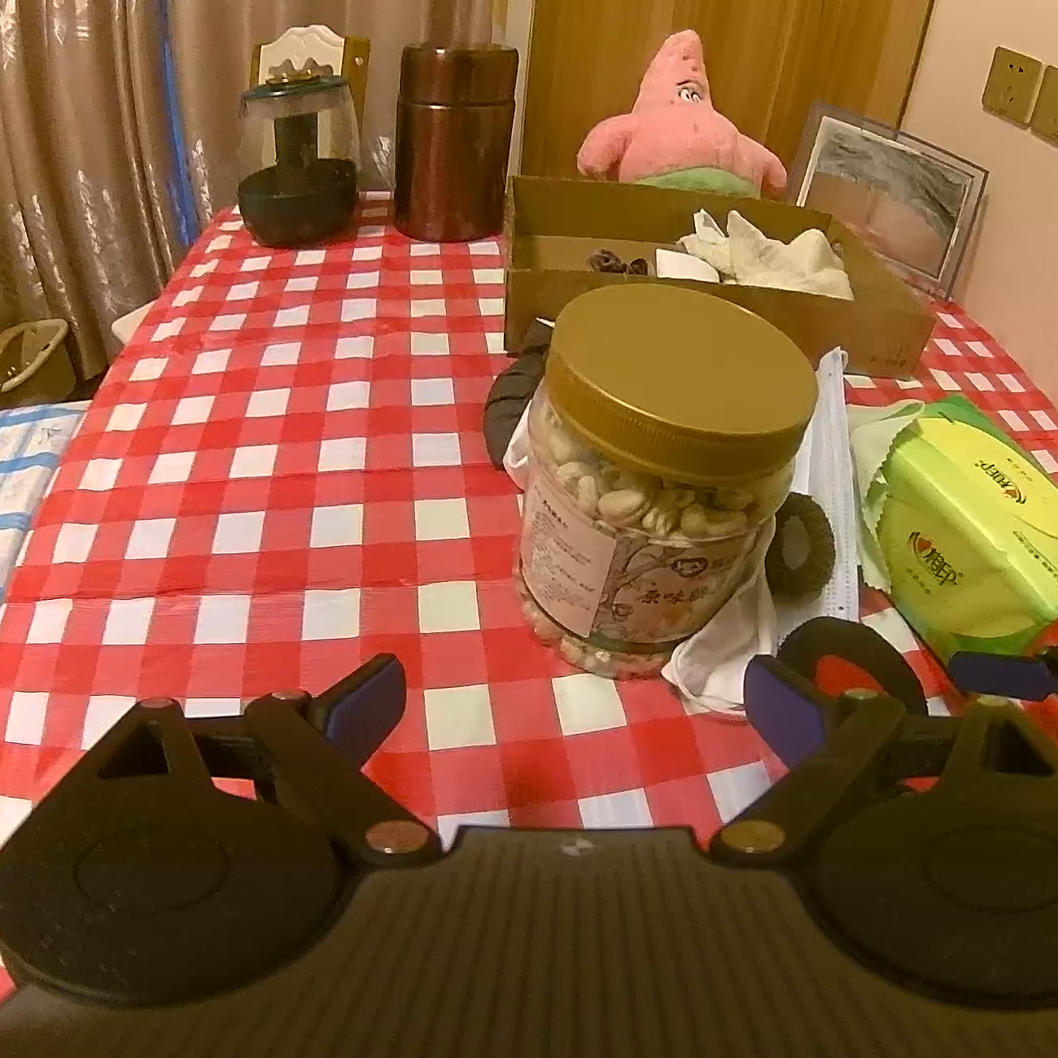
If someone slid the cardboard box located at (557, 222) over to the jar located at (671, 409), would it travel up or down in the frame?
down
What horizontal direction, left or right, takes the brown canister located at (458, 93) to the jar in this picture?
right
Work out the camera-relative left/right, up/down and forward/back move that takes the cardboard box located at (557, 222) to the spot where the brown canister located at (458, 93) is.
left by 8.4 cm; up by 8.6 cm; back by 10.5 cm
Tell me whether the jar has to head closer to the camera or farther from the camera to reach the cardboard box located at (557, 222).
farther
